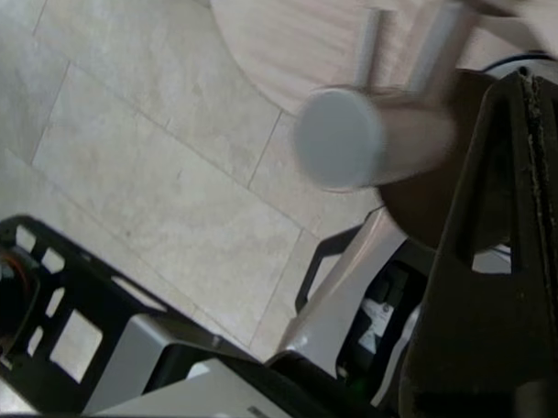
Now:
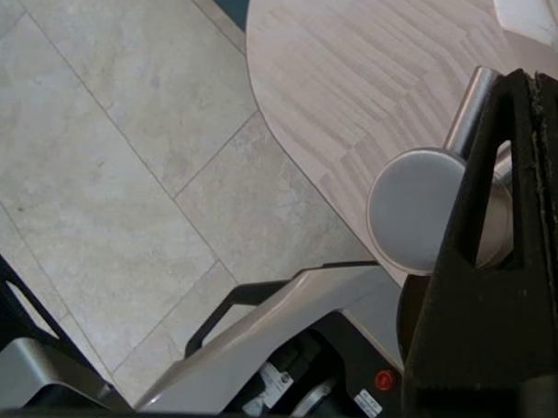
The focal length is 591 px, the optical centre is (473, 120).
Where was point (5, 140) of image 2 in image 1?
[94, 179]
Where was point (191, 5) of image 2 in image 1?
[202, 8]
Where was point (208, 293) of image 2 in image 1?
[303, 259]
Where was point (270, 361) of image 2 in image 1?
[368, 297]
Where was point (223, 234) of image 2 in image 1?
[299, 204]
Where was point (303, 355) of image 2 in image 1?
[395, 284]
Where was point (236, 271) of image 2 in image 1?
[321, 233]
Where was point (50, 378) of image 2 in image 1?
[168, 339]
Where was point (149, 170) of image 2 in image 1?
[219, 168]
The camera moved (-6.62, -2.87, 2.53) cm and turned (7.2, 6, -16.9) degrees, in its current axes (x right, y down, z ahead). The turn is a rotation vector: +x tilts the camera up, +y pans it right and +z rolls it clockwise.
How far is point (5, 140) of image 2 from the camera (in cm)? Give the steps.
Same point in image 1: (94, 179)
Lens distortion: too large to triangulate
Estimated depth ≈ 148.2 cm
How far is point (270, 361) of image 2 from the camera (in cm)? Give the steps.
Same point in image 1: (368, 297)
Lens distortion: small
Corrected for the turn = (368, 297) rotated by (-7.2, -6, 16.9) degrees = (235, 336)
Parallax in x = 235 - 270 = -35 px
Pixels from centre = 235 - 473 = -238 px
Depth = (focal length × move right - pixels from centre × move ahead) / parallax = (591 × (-6.62) - (-238) × 2.53) / (-35) = (-3912.42 - (-602.14)) / (-35) = -3310.28 / (-35) = 94.6 cm
